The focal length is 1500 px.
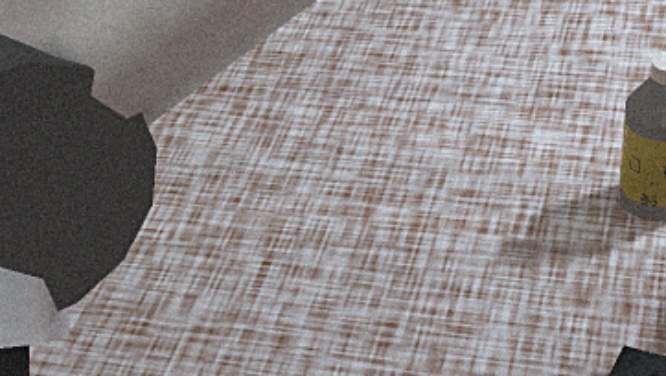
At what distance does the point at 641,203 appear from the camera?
4.143 feet

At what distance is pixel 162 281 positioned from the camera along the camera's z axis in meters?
1.241

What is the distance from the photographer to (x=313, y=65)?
1.500 m

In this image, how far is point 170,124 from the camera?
1430mm

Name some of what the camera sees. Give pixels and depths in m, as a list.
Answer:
- bottle (663, 142): 1.220 m

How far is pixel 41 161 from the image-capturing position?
46.8 cm
